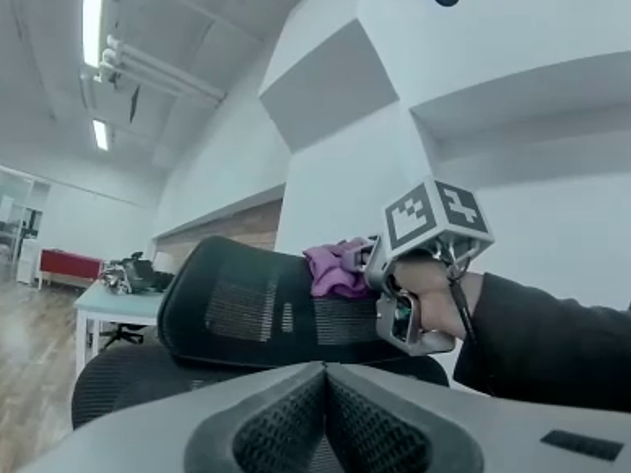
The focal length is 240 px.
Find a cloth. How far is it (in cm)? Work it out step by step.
Position in the image: (330, 278)
Edges: (336, 245), (338, 295)
Size in the image = √((338 − 336)² + (295 − 245)²) = 50 px
True size ≈ 7.6 cm
Distance from the camera = focal length × true size ÷ size in the image = 240 × 7.6 ÷ 50 = 36.5 cm
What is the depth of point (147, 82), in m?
2.025
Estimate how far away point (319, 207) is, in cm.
64.1
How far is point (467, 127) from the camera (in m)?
0.533
